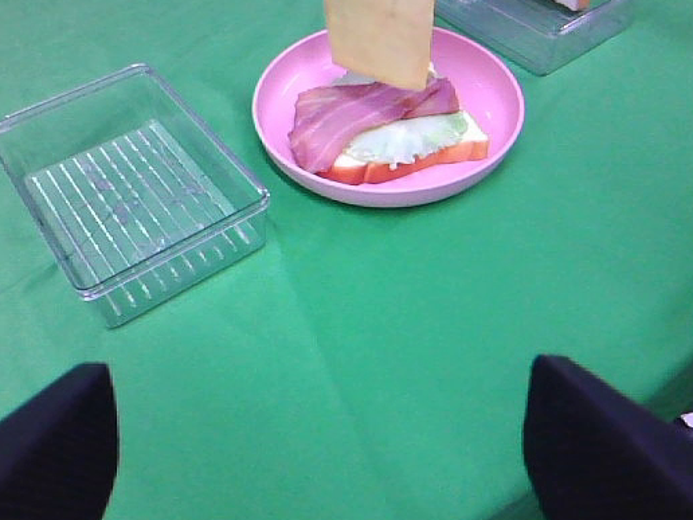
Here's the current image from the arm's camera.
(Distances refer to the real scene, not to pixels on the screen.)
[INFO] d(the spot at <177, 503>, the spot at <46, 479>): 28 cm.
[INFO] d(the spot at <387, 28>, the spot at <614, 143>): 21 cm.
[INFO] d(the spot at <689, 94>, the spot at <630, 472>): 56 cm.
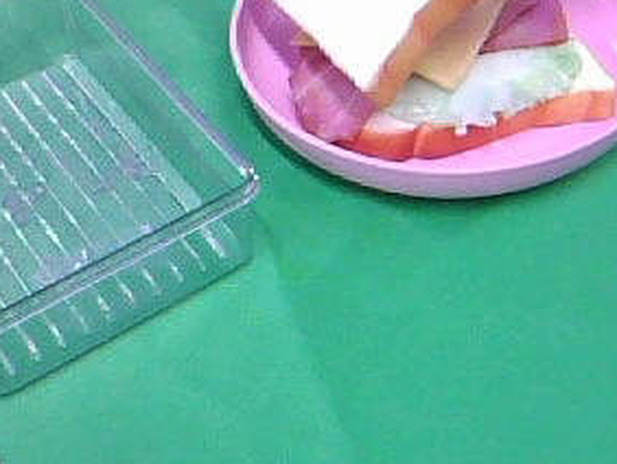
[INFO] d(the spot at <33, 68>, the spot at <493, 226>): 25 cm.
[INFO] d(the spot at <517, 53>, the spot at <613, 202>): 8 cm.
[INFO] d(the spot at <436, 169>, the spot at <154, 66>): 13 cm.
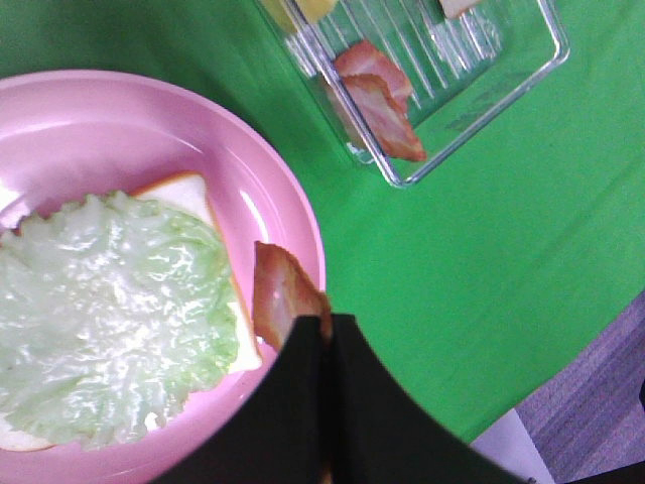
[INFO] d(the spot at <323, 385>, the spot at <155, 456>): 19 cm.
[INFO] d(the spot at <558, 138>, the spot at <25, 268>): 33 cm.
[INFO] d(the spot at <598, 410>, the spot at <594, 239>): 134 cm.
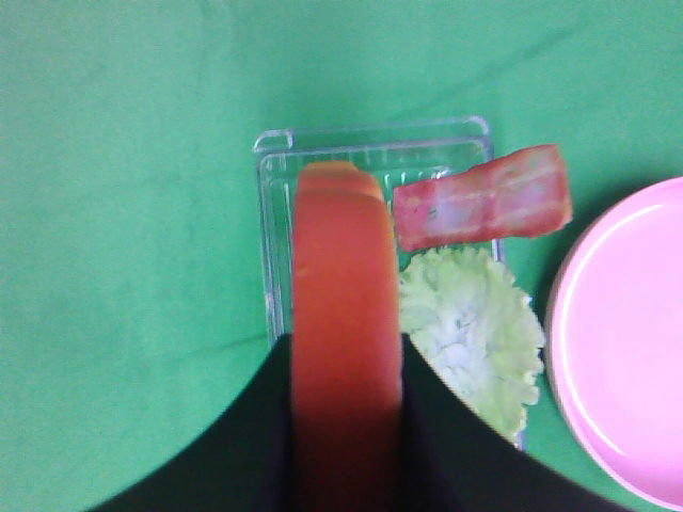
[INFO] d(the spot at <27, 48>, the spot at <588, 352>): 38 cm.
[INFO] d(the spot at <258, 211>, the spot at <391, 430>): 25 cm.
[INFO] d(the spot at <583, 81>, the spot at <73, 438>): 39 cm.
